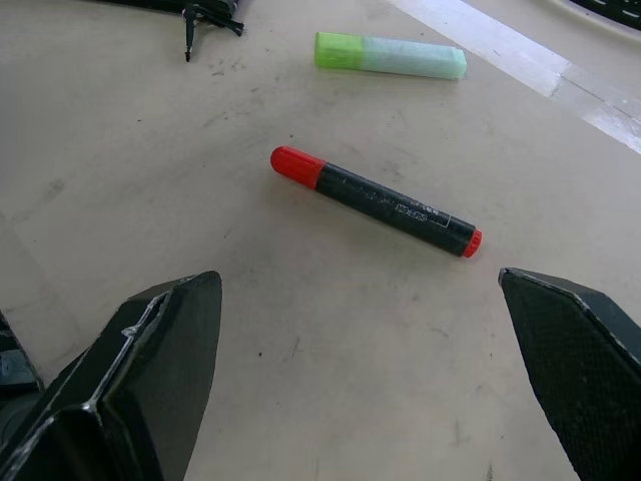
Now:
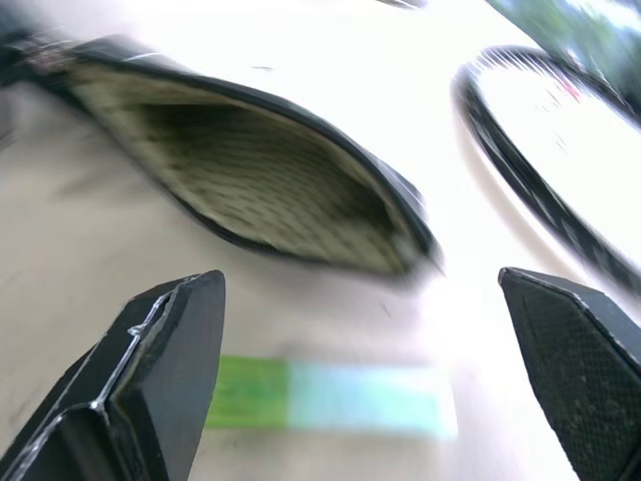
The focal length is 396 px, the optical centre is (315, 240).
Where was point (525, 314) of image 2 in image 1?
on the gripper
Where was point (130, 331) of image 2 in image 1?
on the gripper
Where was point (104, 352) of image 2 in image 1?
on the gripper
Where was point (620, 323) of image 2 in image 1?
on the gripper
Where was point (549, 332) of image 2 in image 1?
on the gripper
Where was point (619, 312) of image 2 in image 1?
on the gripper
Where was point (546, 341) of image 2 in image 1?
on the gripper
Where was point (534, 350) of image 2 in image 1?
on the gripper
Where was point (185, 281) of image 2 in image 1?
on the gripper
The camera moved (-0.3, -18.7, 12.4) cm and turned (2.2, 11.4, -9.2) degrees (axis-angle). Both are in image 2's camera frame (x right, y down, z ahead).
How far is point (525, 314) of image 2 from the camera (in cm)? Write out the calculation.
In image 1: it moves with the camera, so can't triangulate
Estimated depth ≈ 8.8 cm
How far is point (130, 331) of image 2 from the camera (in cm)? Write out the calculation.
In image 1: it moves with the camera, so can't triangulate
Estimated depth ≈ 6.5 cm
